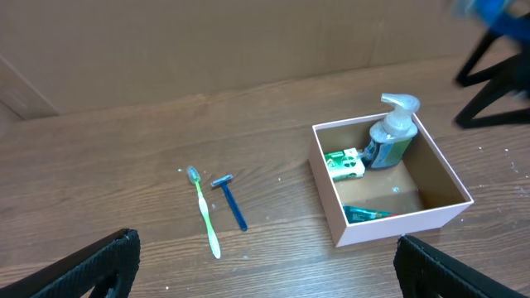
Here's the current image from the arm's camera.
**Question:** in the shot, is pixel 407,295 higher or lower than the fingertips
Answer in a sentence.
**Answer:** In the shot, pixel 407,295 appears lower than the fingertips.

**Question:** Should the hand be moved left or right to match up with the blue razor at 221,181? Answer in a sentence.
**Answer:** With respect to the fingers, the blue razor at 221,181 is located on the left.

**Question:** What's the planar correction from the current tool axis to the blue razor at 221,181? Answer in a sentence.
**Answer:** Aligning the claw with the blue razor at 221,181 in the tool frame takes 0.086 m to the left and 0.213 m down.

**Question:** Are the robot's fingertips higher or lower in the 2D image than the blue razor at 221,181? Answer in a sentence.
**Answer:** In the 2D image, the robot's fingertips appear lower than the blue razor at 221,181.

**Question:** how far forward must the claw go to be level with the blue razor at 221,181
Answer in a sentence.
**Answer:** The approach depth from the fingertips to the blue razor at 221,181 is about 0.371 m.

